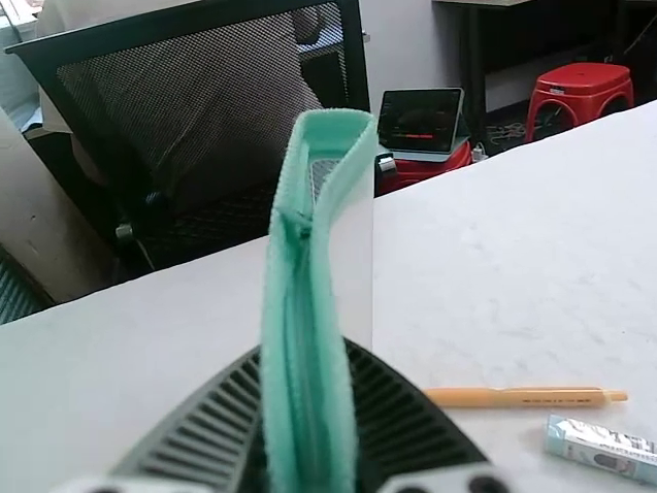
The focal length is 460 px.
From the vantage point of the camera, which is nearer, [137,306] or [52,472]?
[52,472]

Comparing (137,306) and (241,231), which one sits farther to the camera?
(241,231)

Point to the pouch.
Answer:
(309,258)

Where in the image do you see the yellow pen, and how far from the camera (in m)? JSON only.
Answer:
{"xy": [524, 395], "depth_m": 0.276}

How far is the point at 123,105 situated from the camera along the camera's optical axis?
0.666 metres

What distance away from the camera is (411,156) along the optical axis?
1.172 meters

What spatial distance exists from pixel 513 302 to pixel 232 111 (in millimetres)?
536

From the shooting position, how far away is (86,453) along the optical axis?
12.05 inches

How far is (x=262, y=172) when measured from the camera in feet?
2.620

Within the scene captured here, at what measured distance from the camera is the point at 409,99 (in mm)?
1245

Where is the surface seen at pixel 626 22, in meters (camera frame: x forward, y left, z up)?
(1.945, -1.249, 0.940)

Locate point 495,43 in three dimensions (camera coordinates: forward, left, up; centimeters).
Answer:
(210.4, -75.1, 91.1)

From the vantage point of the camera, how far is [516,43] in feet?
6.965

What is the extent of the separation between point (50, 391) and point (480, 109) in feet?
7.232

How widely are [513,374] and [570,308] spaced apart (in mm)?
75

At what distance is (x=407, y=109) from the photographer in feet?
4.131

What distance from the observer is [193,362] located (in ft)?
1.171

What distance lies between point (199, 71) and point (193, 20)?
0.069 meters
